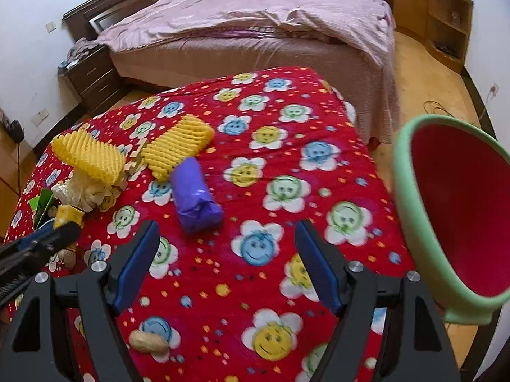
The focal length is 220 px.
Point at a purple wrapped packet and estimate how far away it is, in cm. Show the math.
Pixel: (194, 197)
Opposite edges: (174, 205), (208, 188)
Span in pixels = sqrt((208 - 174)^2 + (205 - 188)^2) = 38 px
Physical span ≈ 3.2 cm
Depth = focal length * physical span / span in pixels = 220 * 3.2 / 38 = 18.5 cm
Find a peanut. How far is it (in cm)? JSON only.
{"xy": [149, 342], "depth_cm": 11.3}
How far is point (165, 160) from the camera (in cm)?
22.4
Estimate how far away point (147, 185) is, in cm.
22.8
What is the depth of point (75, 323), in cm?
13.2
